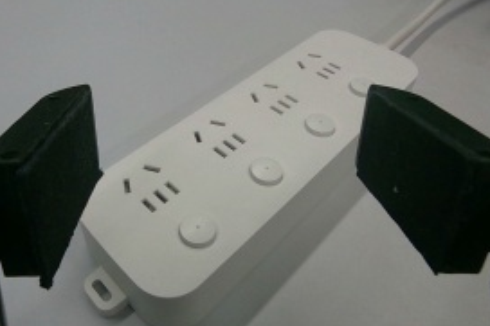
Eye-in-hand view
Holding which one near the lens would still let the robot see more of the scene, the power strip @ <197, 204> or the round button @ <197, 231>?
the round button

Suppose the round white push-button @ <319, 123> is moved to where the round button @ <197, 231> now sits. Which way does it go in the image, left or right?
left

Wedging a spacer between the power strip @ <197, 204> and the round white push-button @ <319, 123>, should it be placed just right or left of the power strip @ <197, 204> in the image?
right

With a gradient filter shading the lower part of the frame, which of the power strip @ <197, 204> or the round white push-button @ <319, 123> receives heavier shading?
the power strip

